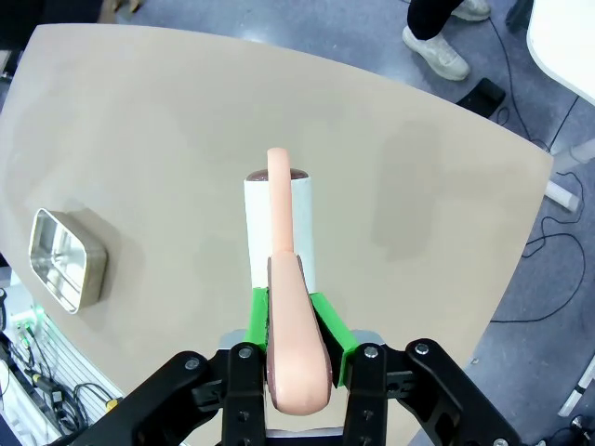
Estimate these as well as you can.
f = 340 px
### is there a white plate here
No

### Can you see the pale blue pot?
No

### What is the distance between the camera and the spot at (397, 129)?
About 36.1 centimetres

### From where this photo was taken, how far away is the spot at (12, 216)?
About 60.1 centimetres

